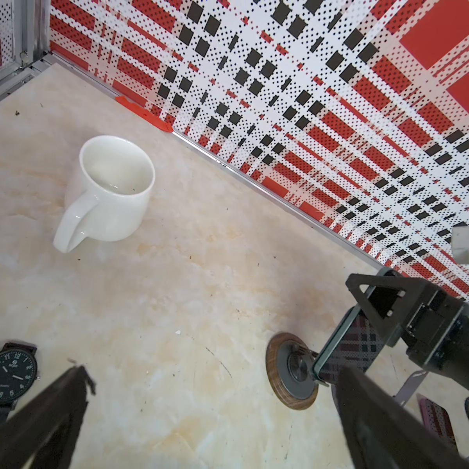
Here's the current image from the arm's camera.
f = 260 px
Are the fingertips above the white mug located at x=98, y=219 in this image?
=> no
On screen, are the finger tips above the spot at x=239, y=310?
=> no
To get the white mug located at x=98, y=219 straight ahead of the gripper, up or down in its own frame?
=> down
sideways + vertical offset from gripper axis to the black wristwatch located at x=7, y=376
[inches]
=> 6.7 in left; 4.5 in down
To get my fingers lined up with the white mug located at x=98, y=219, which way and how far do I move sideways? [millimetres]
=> 121 mm left
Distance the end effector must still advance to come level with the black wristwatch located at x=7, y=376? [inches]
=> 3.3 in
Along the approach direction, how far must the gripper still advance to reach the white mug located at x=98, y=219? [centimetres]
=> 19.9 cm
